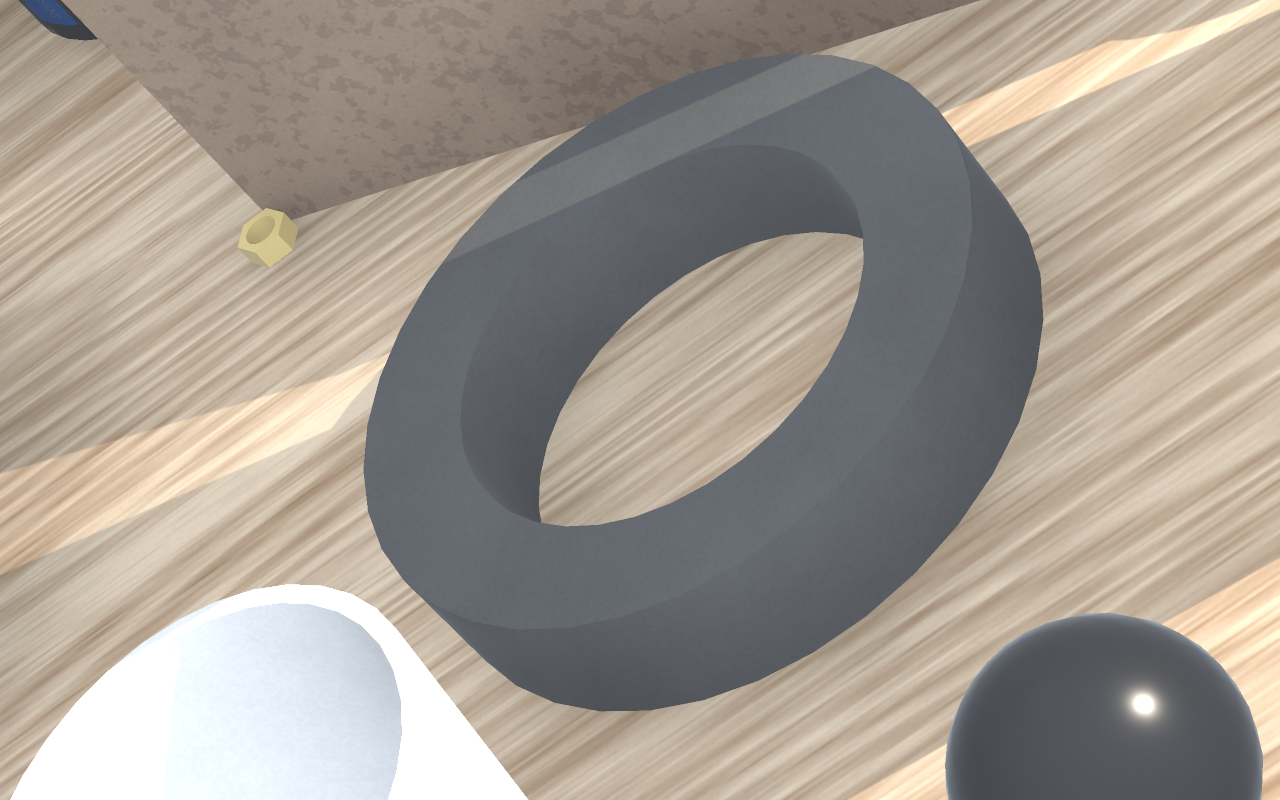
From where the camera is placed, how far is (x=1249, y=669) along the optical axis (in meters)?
0.568

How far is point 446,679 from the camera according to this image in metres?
0.659

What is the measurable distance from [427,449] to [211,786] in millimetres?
111

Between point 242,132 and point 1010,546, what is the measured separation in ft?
0.660

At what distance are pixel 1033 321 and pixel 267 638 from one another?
0.148 m

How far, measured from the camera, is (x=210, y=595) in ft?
2.316

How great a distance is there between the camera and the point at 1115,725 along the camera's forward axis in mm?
522

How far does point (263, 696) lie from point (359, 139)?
20.6 cm

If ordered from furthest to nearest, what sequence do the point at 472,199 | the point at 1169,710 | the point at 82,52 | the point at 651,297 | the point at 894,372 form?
the point at 82,52 > the point at 472,199 > the point at 651,297 > the point at 894,372 > the point at 1169,710

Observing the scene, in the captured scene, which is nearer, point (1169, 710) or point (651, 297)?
point (1169, 710)

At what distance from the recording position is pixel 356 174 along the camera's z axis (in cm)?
74.8

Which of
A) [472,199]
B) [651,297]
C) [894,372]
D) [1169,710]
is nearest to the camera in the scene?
[1169,710]

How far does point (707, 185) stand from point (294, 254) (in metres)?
0.112

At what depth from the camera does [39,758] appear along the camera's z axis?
0.547 metres

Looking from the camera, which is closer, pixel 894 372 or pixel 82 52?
pixel 894 372

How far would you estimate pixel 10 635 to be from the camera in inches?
28.77

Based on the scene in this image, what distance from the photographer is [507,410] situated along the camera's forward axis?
672 millimetres

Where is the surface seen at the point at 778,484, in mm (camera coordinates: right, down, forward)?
(21, 13, 607)

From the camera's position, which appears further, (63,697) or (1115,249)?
(63,697)

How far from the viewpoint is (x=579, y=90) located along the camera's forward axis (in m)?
0.721

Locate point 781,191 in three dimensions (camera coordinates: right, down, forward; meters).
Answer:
(0.024, -0.035, 0.669)

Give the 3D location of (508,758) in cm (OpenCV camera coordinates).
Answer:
(-2.1, 5.7, 64.0)
